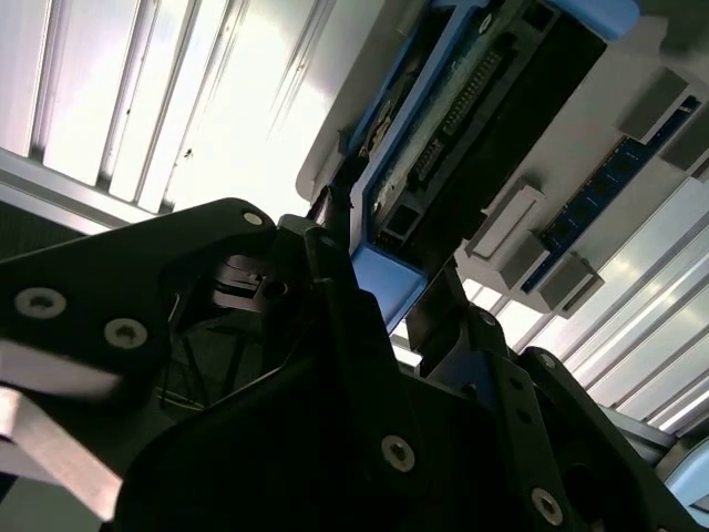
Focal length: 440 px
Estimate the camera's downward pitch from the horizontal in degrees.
59
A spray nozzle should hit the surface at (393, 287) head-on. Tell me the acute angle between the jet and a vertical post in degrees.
5
